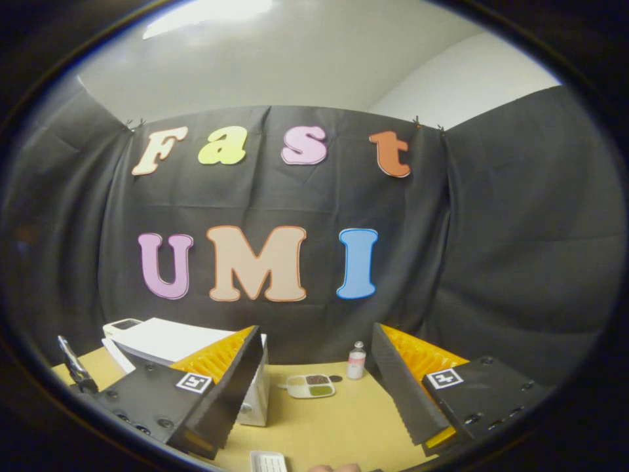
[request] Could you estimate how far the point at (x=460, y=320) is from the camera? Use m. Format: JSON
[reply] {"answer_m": 0.664}
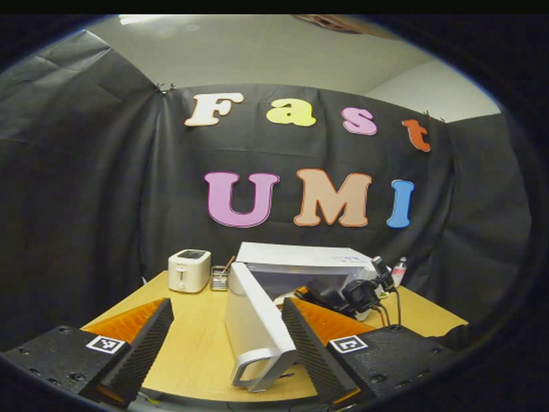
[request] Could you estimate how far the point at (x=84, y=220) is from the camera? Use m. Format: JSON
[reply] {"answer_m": 0.506}
